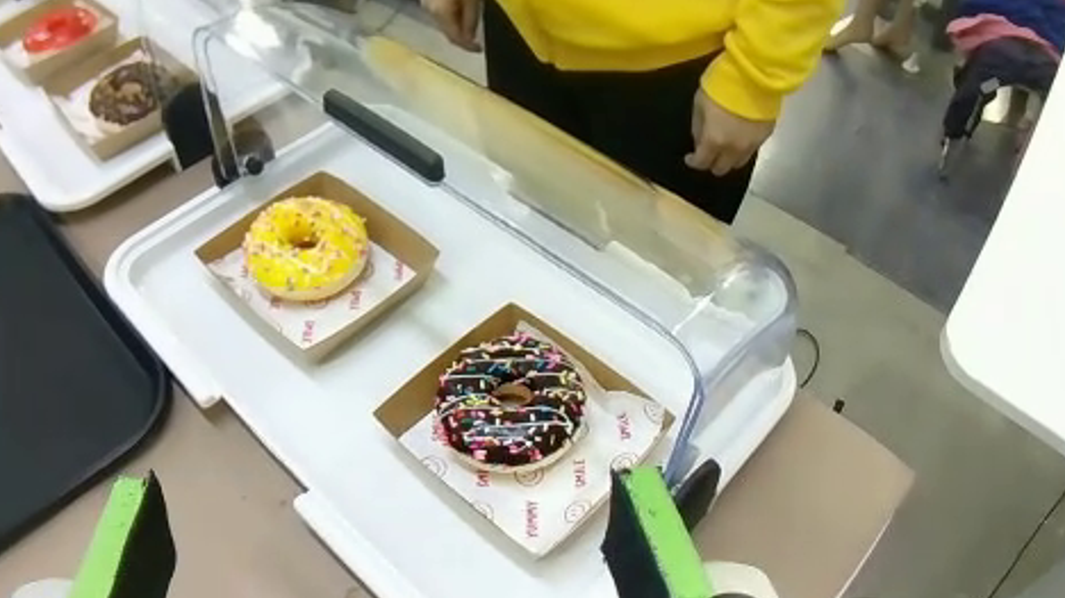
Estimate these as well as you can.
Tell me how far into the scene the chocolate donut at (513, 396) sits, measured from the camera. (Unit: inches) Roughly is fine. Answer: 19
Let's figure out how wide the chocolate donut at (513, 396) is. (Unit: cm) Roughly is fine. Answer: 9
